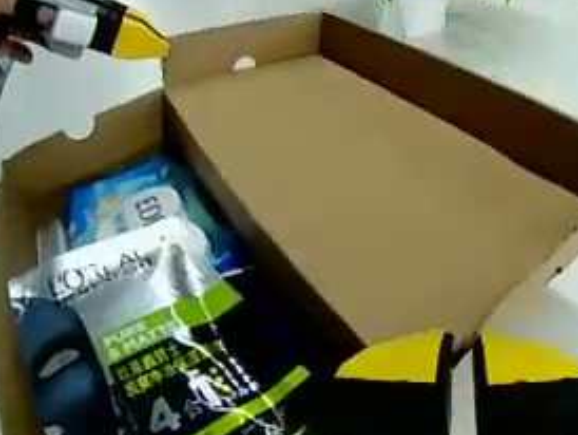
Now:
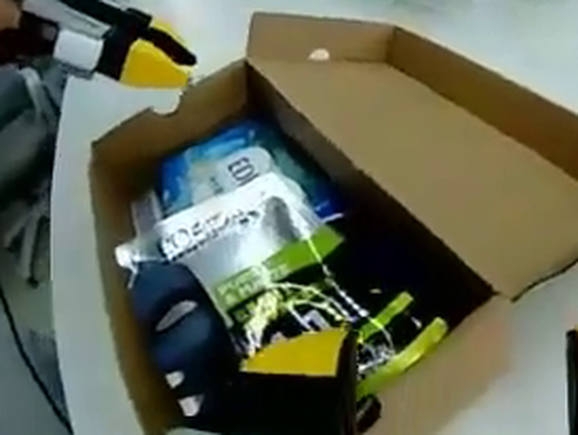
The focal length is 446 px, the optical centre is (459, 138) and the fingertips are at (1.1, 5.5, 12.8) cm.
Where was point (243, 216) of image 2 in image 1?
[139, 261]
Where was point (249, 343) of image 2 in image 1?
[130, 405]
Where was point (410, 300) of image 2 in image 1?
[306, 376]
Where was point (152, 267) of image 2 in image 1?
[42, 306]
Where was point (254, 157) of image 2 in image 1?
[163, 196]
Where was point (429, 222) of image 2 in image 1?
[318, 286]
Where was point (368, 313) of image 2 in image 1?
[258, 387]
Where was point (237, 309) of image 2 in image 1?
[120, 366]
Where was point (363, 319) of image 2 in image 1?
[253, 394]
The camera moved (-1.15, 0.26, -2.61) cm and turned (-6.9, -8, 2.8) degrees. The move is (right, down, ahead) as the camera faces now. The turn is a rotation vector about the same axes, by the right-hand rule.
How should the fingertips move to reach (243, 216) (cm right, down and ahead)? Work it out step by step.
Match in image 1: (139, 261)
Lens distortion: too large to triangulate
Depth: about 23.7 cm
Right of the camera: about -12.7 cm
Down from the camera: about 4.6 cm
Offset = (right, down, depth) - fingertips = (-12.7, 4.6, 23.7) - (1.1, 5.5, 12.8) = (-13.8, -0.9, 10.9) cm
Between the fingers? no
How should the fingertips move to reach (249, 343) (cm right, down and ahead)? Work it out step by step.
Match in image 1: (130, 405)
Lens distortion: too large to triangulate
Depth: about 16.8 cm
Right of the camera: about -9.4 cm
Down from the camera: about 9.1 cm
Offset = (right, down, depth) - fingertips = (-9.4, 9.1, 16.8) - (1.1, 5.5, 12.8) = (-10.5, 3.6, 4.0) cm
Between the fingers? no
